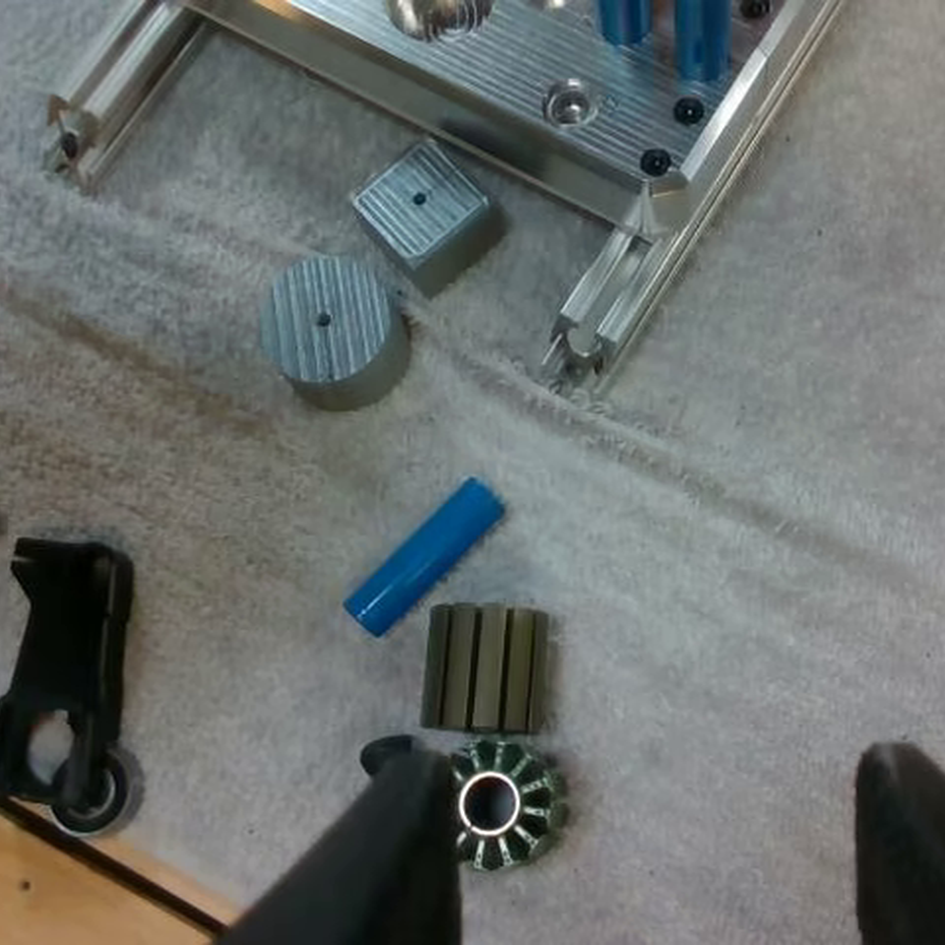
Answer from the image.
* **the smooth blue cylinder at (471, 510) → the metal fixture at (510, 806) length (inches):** 4
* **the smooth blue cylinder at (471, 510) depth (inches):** 17
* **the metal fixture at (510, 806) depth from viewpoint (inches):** 15
